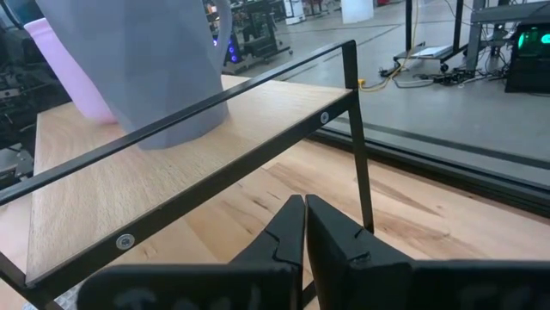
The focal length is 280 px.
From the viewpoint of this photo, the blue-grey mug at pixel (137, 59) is 15 cm away.
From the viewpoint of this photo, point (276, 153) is 16 cm away.
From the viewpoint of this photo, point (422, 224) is 27 cm away.
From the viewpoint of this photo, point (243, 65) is 479 cm away.
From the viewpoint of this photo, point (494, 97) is 215 cm away.
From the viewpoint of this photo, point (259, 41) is 487 cm away.
